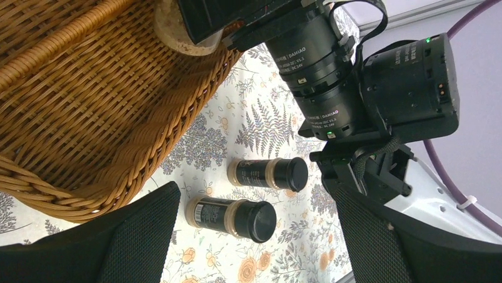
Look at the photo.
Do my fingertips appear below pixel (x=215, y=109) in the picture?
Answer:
yes
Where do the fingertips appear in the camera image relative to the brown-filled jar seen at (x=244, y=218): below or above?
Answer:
above
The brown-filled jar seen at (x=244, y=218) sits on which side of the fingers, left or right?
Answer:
left
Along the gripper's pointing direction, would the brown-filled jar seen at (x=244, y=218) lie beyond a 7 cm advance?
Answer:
no
